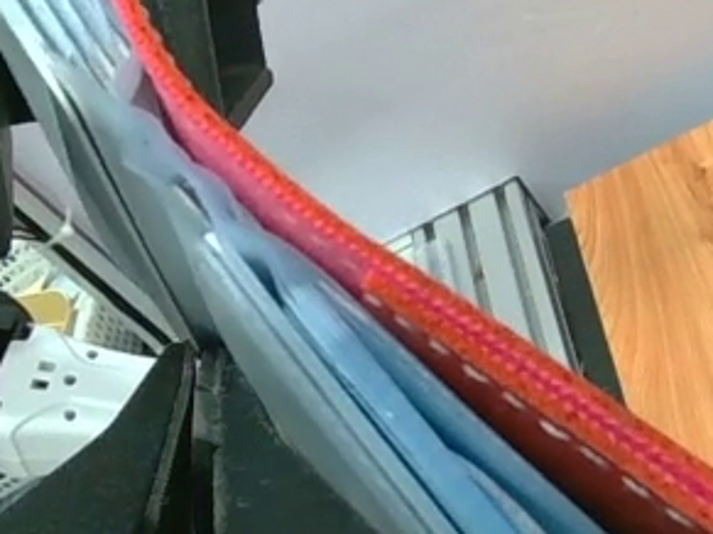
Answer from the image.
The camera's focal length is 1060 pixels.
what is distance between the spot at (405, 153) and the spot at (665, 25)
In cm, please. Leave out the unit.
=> 19.1
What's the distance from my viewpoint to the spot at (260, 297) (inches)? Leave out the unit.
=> 4.4
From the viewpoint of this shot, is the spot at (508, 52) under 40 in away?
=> Yes.
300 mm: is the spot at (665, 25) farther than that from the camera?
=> Yes.
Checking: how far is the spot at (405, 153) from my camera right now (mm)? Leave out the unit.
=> 761
